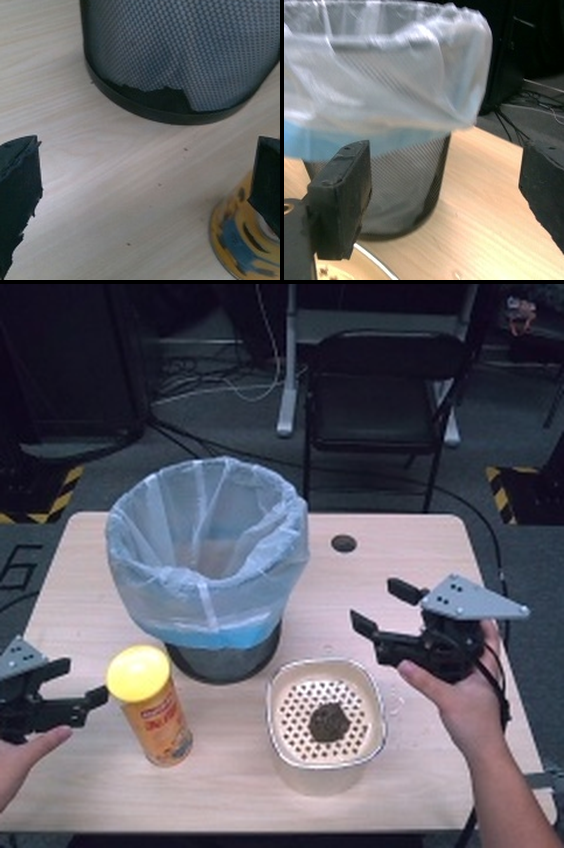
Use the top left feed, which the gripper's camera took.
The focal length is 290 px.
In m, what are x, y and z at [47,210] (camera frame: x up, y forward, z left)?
(-0.051, 0.206, 0.067)

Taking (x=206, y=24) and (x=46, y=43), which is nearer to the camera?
(x=206, y=24)

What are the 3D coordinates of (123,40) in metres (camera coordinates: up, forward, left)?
(0.078, 0.226, 0.013)

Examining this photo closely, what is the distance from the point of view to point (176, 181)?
0.234m

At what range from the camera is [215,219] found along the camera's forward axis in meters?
0.205

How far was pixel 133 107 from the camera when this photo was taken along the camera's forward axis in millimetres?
263

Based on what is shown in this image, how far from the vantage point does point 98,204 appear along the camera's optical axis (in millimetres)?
213

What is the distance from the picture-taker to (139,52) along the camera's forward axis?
22.8 centimetres

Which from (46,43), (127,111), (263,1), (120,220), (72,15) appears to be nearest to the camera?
(263,1)

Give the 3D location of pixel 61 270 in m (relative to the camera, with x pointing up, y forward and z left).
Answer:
(-0.085, 0.185, 0.051)

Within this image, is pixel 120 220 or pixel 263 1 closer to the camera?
pixel 263 1

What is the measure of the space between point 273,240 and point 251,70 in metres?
0.136

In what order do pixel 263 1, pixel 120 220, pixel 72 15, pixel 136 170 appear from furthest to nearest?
pixel 72 15 > pixel 136 170 > pixel 120 220 > pixel 263 1

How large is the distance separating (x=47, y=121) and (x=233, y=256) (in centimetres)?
17.8

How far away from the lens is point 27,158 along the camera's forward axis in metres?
0.084

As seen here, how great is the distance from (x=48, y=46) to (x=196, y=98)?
0.172 m

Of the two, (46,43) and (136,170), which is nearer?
(136,170)

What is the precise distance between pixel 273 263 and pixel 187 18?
0.159 meters

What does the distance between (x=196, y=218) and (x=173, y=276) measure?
0.151 feet

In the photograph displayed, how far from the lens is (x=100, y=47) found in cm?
24.6

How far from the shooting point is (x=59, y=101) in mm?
264

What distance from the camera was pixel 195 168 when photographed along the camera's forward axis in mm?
244

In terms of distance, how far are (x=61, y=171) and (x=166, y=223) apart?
89 mm
